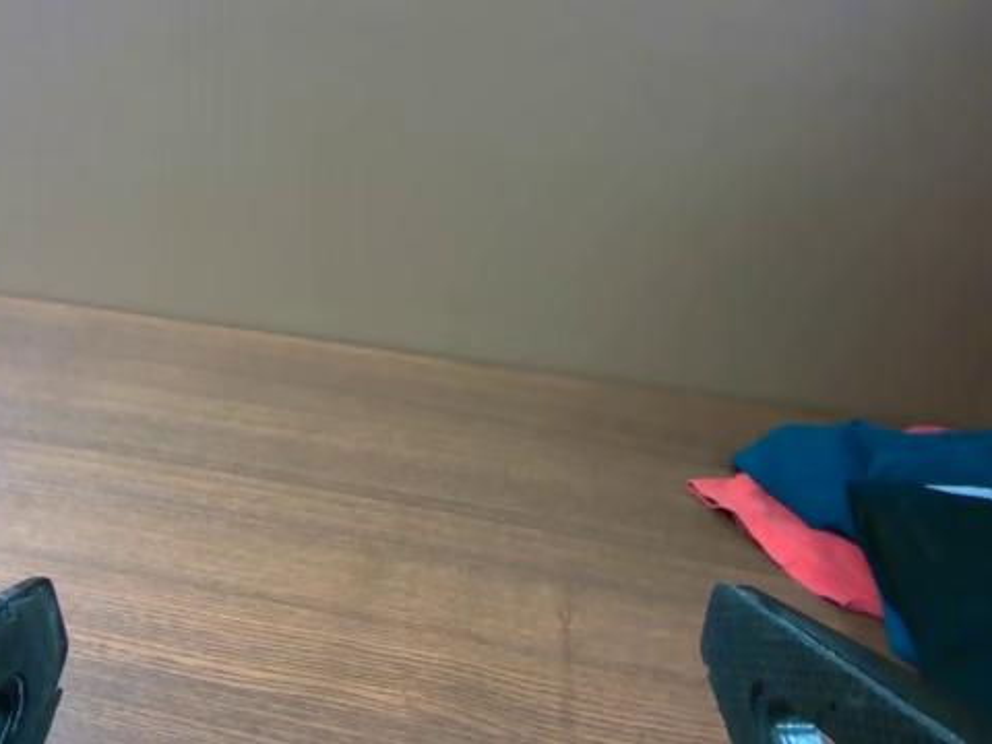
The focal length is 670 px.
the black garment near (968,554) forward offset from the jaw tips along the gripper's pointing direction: 8.3 inches
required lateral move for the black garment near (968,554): right
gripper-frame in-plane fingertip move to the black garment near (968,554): right by 11.8 inches, down by 6.4 inches
